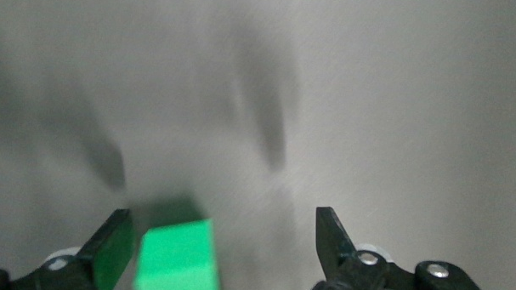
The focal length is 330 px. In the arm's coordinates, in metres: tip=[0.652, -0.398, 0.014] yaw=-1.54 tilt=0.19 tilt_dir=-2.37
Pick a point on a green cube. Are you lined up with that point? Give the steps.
Green cube: pixel (178, 264)
Going straight down, the gripper lands at: (223, 209)
Error right in the image: about -0.022 m
Error up in the image: about -0.004 m
Image right, in the arm's axes = (cos(yaw), sin(yaw)) = (cos(-1.54), sin(-1.54)) = (0.031, -1.000)
Image up, in the arm's axes = (-sin(yaw), cos(yaw)) = (1.000, 0.031)
Move = error right * image right + error up * image up = -0.022 * (0.031, -1.000) + (-0.004) * (1.000, 0.031) = (-0.005, 0.022) m
New position = tip + move = (0.652, -0.398) + (-0.005, 0.022) = (0.647, -0.376) m
Length of the move = sqrt((-0.005)^2 + 0.022^2) = 0.023 m
Lined up (within 0.02 m)? 0.023 >= 0.02, so no
